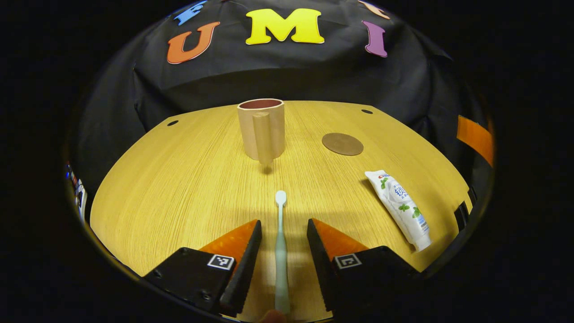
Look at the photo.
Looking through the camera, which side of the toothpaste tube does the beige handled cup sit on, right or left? left
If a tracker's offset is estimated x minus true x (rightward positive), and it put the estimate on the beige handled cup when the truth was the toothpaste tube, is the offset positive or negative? negative
